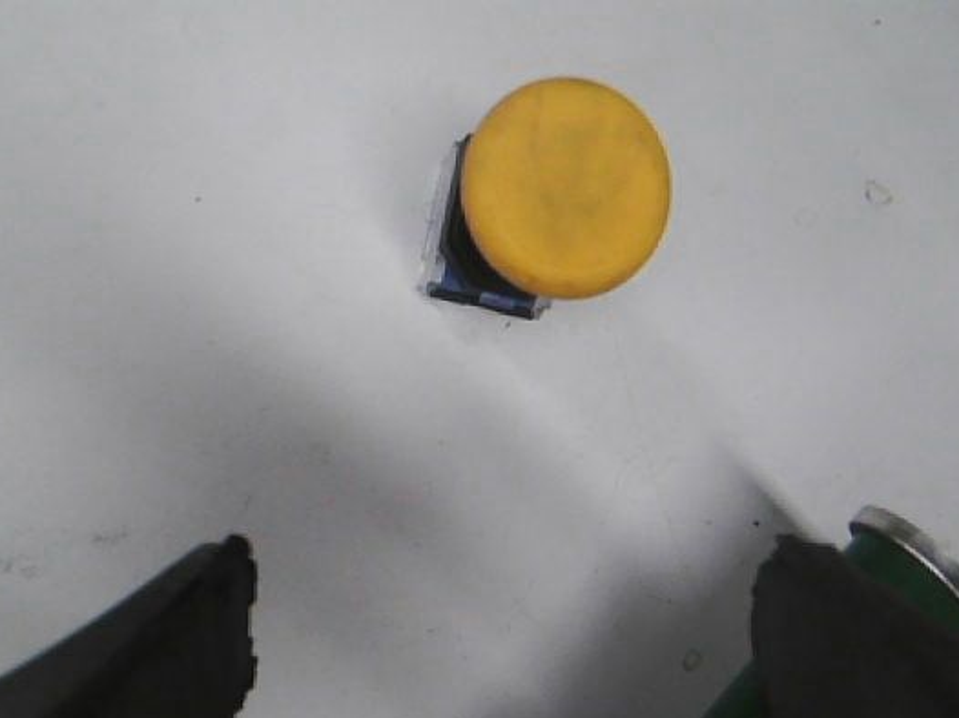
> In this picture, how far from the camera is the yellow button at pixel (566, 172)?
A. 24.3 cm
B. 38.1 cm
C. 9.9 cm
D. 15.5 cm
D. 15.5 cm
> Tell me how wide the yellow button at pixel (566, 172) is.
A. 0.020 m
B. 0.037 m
B. 0.037 m
